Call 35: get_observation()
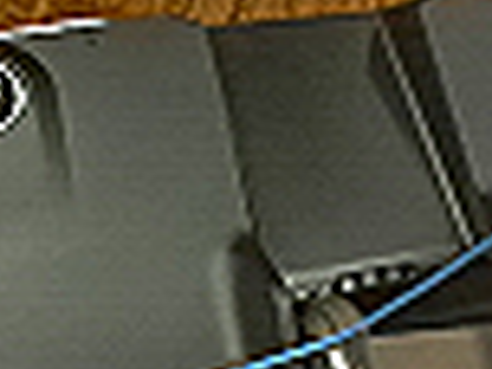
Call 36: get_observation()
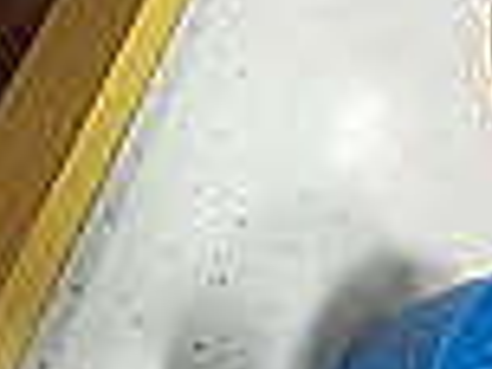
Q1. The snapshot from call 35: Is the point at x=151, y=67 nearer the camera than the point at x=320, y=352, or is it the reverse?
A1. the point at x=320, y=352

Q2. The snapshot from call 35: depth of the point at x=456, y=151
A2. 50.0 cm

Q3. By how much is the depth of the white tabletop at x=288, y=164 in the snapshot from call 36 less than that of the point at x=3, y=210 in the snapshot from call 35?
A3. 15.8 cm

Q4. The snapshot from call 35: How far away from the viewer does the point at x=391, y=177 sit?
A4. 50.3 cm

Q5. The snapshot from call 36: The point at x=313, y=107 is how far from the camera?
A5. 25.3 cm

